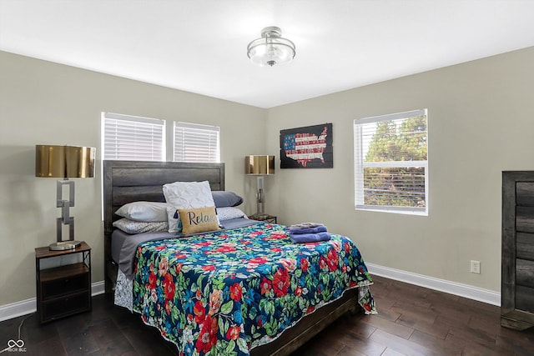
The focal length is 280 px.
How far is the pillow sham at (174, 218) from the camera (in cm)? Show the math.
Edges: (173, 206), (175, 233)
Actual span ≈ 26.3 cm
Apparent span = √((175 − 173)² + (233 − 206)²) = 27 px
Distance = focal length × actual span / apparent span = 280 × 26.3 / 27 = 272.7 cm
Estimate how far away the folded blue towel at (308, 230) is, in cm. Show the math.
Edges: (289, 231), (326, 228)
Actual span ≈ 34.0 cm
Apparent span = √((326 − 289)² + (231 − 228)²) = 37 px
Distance = focal length × actual span / apparent span = 280 × 34.0 / 37 = 257.3 cm
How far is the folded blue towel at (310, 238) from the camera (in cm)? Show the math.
Edges: (290, 239), (330, 236)
Actual span ≈ 34.7 cm
Apparent span = √((330 − 290)² + (239 − 236)²) = 40 px
Distance = focal length × actual span / apparent span = 280 × 34.7 / 40 = 242.9 cm
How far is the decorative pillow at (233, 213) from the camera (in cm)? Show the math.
Edges: (217, 216), (244, 212)
Actual span ≈ 32.8 cm
Apparent span = √((244 − 217)² + (216 − 212)²) = 27 px
Distance = focal length × actual span / apparent span = 280 × 32.8 / 27 = 340.1 cm
